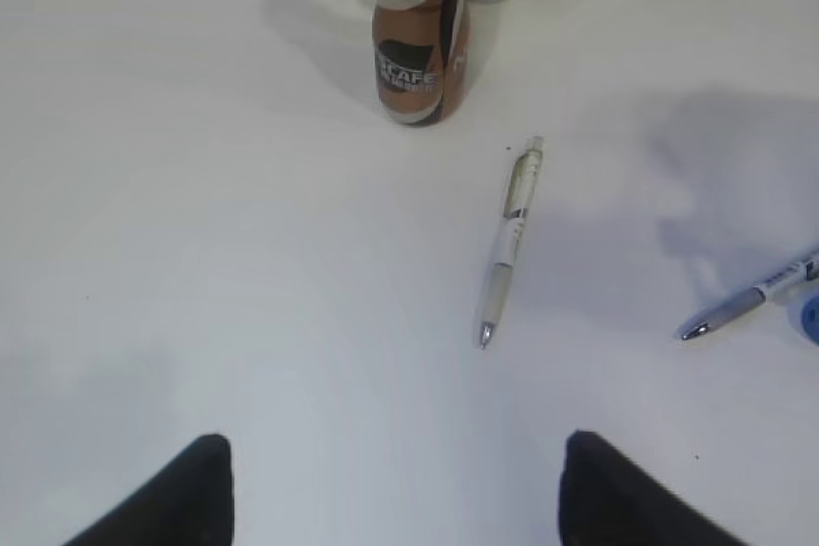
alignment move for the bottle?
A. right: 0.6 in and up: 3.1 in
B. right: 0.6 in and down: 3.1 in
A
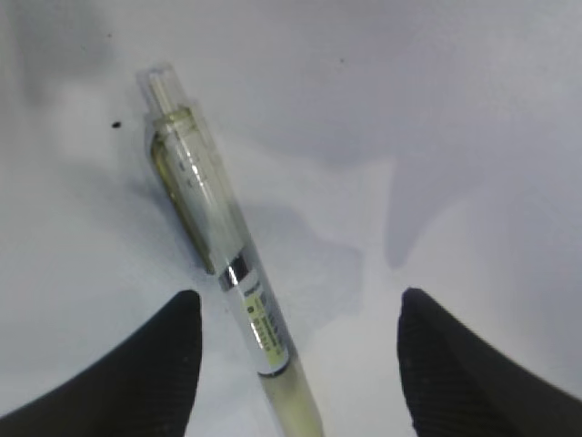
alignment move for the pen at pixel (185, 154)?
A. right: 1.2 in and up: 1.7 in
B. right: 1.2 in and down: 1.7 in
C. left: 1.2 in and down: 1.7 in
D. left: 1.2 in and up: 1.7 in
D
